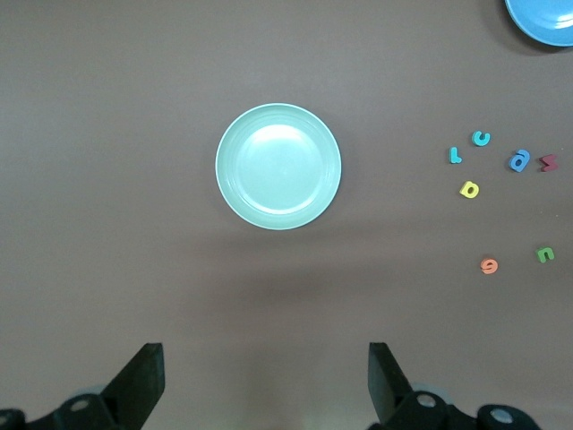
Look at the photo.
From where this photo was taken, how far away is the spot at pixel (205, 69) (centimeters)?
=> 54 centimeters
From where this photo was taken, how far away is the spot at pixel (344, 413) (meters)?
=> 0.65 meters
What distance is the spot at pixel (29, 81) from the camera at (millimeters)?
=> 552 millimeters
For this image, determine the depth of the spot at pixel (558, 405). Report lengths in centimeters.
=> 64 centimeters
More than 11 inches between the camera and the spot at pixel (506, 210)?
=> Yes
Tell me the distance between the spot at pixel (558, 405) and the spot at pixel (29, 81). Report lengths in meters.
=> 1.07 meters
